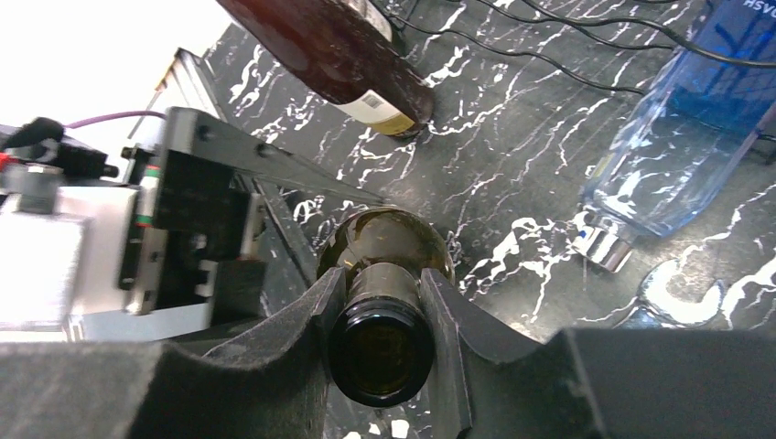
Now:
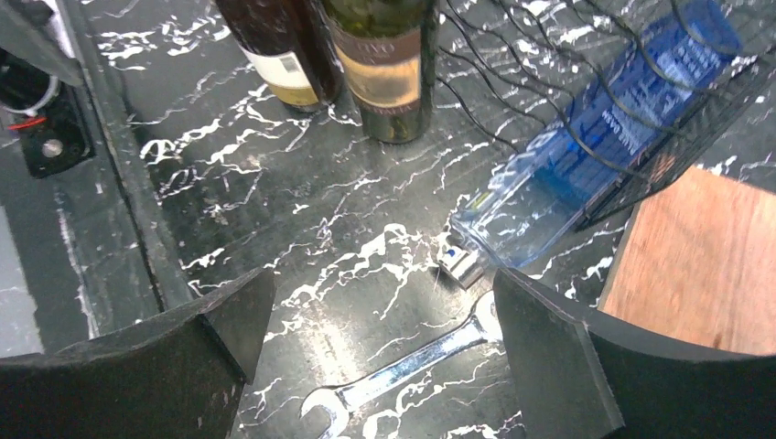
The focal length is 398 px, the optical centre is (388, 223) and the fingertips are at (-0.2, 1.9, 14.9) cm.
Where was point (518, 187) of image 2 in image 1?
[656, 136]
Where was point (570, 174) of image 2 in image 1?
[734, 94]
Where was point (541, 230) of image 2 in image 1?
[706, 175]
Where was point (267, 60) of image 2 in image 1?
[352, 105]
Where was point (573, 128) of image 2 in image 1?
[698, 43]
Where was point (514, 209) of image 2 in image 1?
[666, 163]
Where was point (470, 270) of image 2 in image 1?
[613, 249]
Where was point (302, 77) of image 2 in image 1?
[389, 107]
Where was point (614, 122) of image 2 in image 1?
[768, 4]
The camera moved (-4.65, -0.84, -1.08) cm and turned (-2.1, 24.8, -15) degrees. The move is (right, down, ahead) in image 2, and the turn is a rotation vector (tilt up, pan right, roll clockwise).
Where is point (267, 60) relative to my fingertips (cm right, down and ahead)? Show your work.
Match in image 1: (352, 105)
Lens distortion: small
Without the rotation = (352, 105) rotated by (2.1, -24.8, 15) degrees = (201, 42)
Disparity in x = 201 - 267 = -66 px
Pixels from centre = 201 - 388 = -187 px
Depth = (focal length * move right - pixels from centre * move ahead) / disparity = (398 * (-4.65) - (-187) * (-1.08)) / (-66) = (-1850.7 - 201.96) / (-66) = -2052.66 / (-66) = 31.1 cm
Right of the camera = (x - centre x) * depth / focal length = (267 - 388) * 31.1 / 398 = -9.5 cm
Down from the camera = (y - centre y) * depth / focal length = (60 - 223) * 31.1 / 398 = -12.7 cm
Offset = (right, down, depth) - fingertips = (-9.5, -12.7, 31.1) - (-0.2, 1.9, 14.9) = (-9.3, -14.6, 16.2) cm
Between the fingers? no
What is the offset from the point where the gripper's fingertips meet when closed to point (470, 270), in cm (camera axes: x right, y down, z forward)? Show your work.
Match in image 1: (613, 249)
Lens distortion: small
Without the rotation = (613, 249) rotated by (2.1, -24.8, 15) degrees = (412, 261)
Disparity in x = 412 - 470 = -58 px
Pixels from centre = 412 - 388 = 24 px
Depth = (focal length * move right - pixels from centre * move ahead) / disparity = (398 * (-4.65) - 24 * (-1.08)) / (-58) = (-1850.7 - (-25.92)) / (-58) = -1824.78 / (-58) = 31.5 cm
Right of the camera = (x - centre x) * depth / focal length = (470 - 388) * 31.5 / 398 = 6.5 cm
Down from the camera = (y - centre y) * depth / focal length = (270 - 223) * 31.5 / 398 = 3.7 cm
Offset = (right, down, depth) - fingertips = (6.5, 3.7, 31.5) - (-0.2, 1.9, 14.9) = (6.7, 1.8, 16.6) cm
Between the fingers? no
